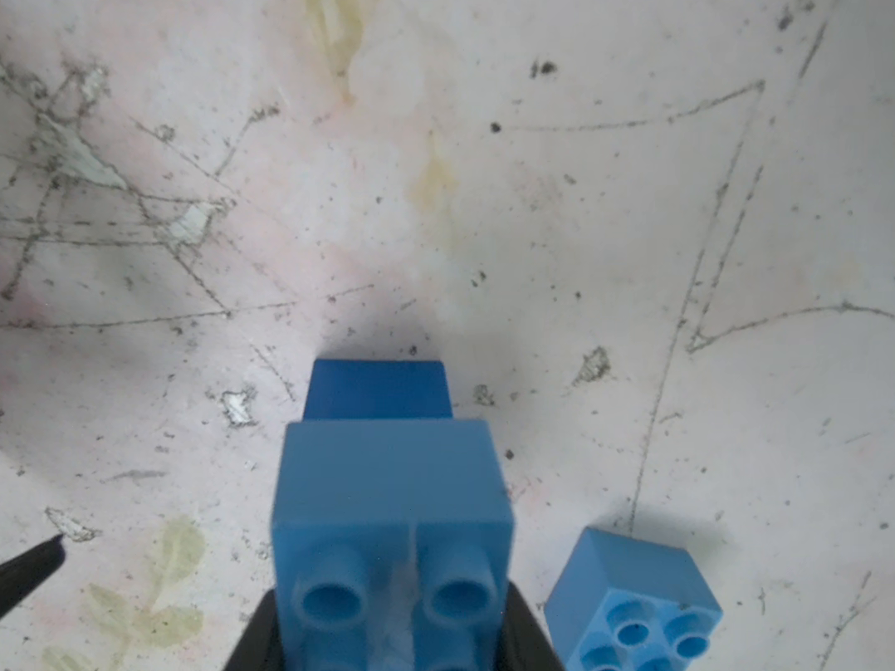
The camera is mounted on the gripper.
> Is the fingertip distance to the small light blue brick located at (x=633, y=614) shorter than 20cm? Return a boolean.
true
